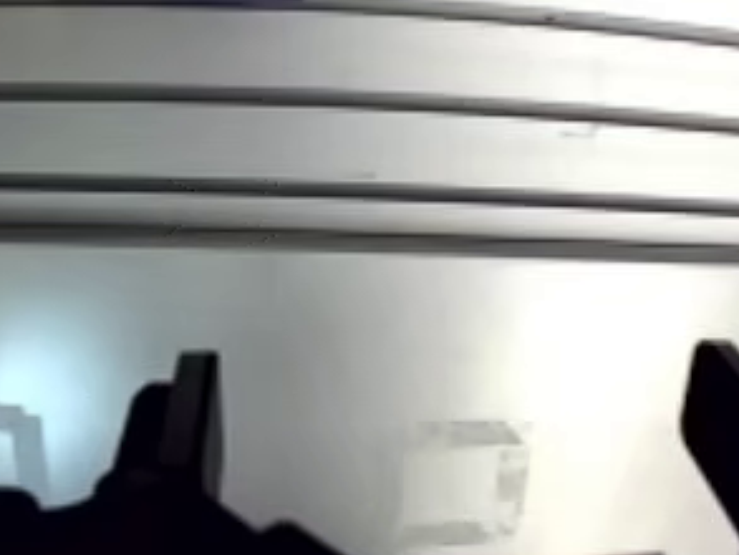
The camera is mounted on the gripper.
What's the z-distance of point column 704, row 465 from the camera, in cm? About 16.5cm
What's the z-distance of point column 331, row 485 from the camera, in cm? About 58.6cm
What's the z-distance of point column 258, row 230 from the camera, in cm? About 52.0cm
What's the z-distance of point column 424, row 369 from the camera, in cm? About 55.8cm
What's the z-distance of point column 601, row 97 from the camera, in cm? About 50.7cm
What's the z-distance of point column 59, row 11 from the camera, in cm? About 45.6cm
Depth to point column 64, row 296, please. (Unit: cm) About 51.2cm
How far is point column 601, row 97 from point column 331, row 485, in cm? About 28.0cm
